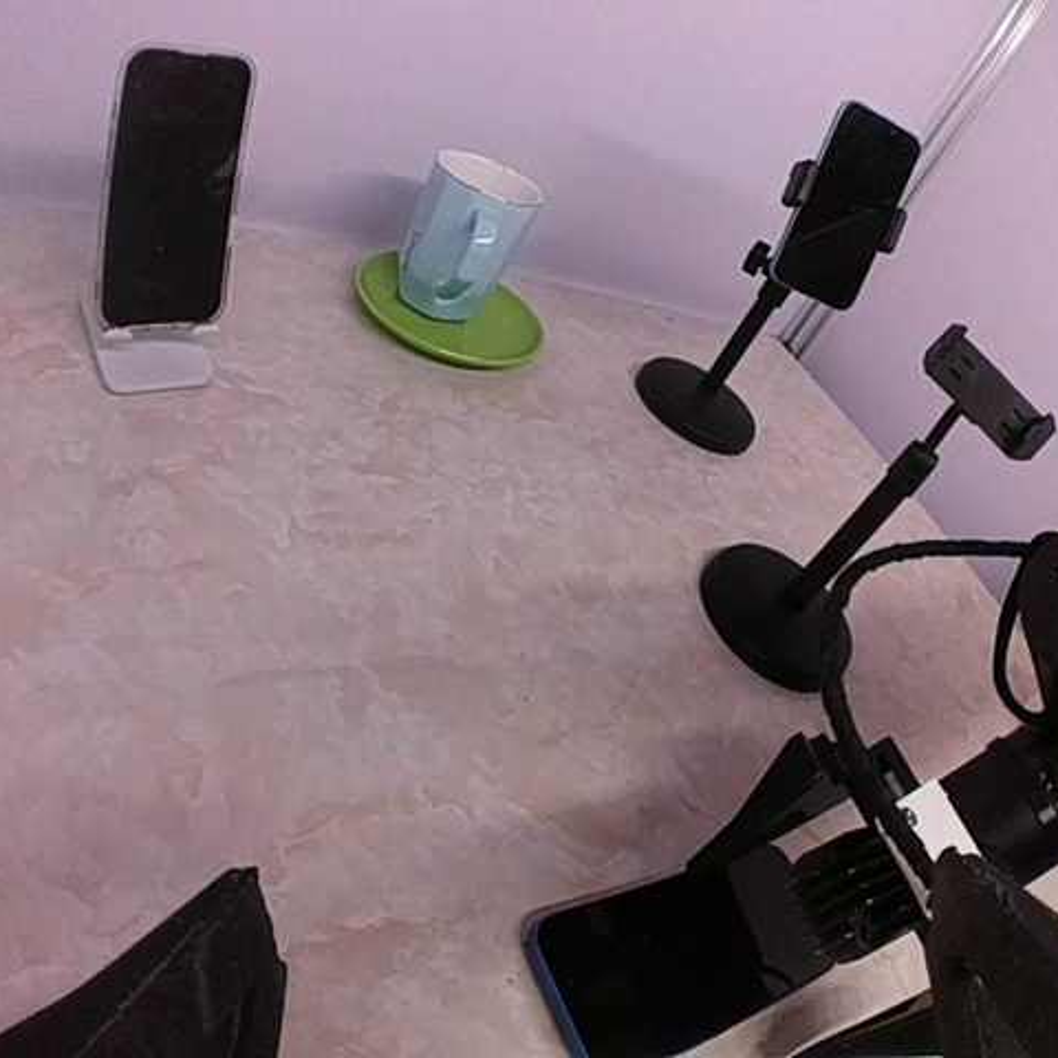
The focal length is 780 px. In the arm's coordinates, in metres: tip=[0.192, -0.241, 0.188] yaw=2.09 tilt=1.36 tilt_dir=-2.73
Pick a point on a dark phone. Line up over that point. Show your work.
Dark phone: at (646, 970)
Spot straight below the gripper: below the image
Offset right in the image ≈ 0.114 m
Offset up in the image ≈ 0.059 m
Image right, in the arm's axes = (cos(yaw), sin(yaw)) = (cos(2.09), sin(2.09)) = (-0.496, 0.868)
Image up, in the arm's axes = (-sin(yaw), cos(yaw)) = (-0.868, -0.496)
Move = offset right × image right + offset up × image up = 0.114 × (-0.496, 0.868) + 0.059 × (-0.868, -0.496) = (-0.108, 0.070) m
New position = tip + move = (0.192, -0.241) + (-0.108, 0.070) = (0.084, -0.171) m
Length of the move = √((-0.108)² + 0.070²) = 0.129 m
Lined up before moving (within 0.02 m)? 0.129 ≥ 0.02, so no
